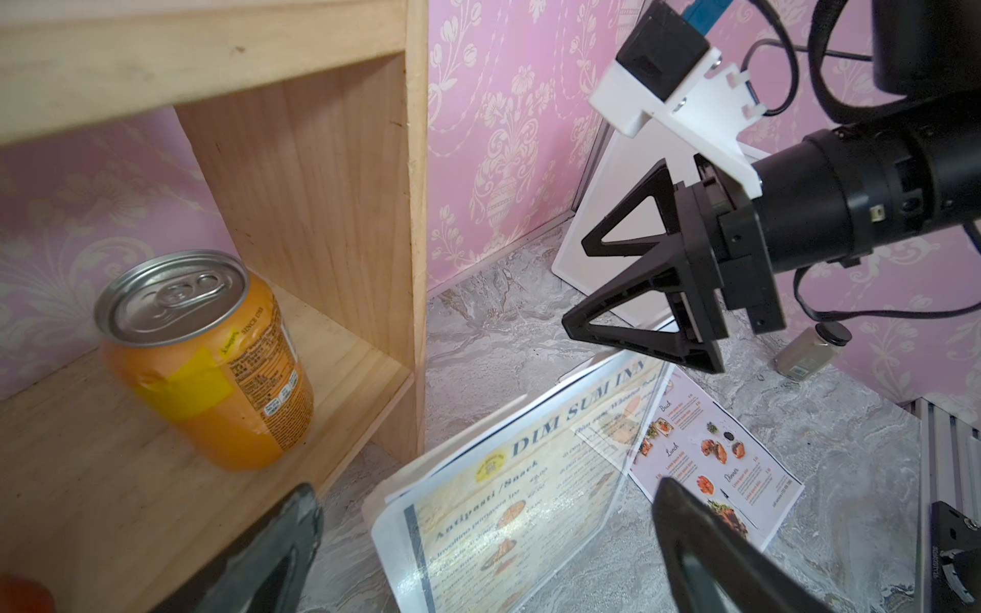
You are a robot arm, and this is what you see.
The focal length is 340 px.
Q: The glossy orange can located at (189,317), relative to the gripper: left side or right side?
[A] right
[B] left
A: [B] left
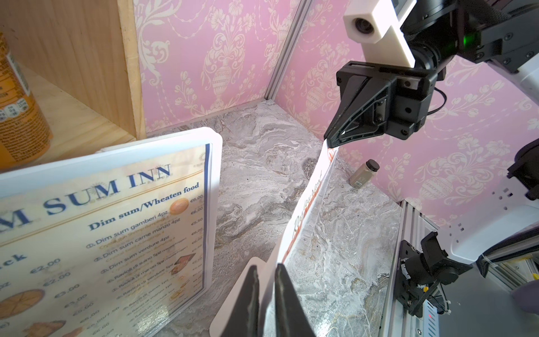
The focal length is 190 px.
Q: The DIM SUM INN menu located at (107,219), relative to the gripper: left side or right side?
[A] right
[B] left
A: [B] left
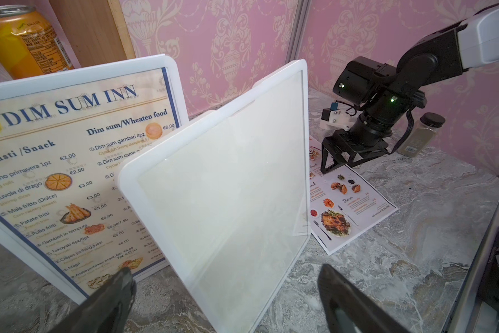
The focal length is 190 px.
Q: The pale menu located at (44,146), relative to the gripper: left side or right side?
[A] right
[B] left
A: [B] left
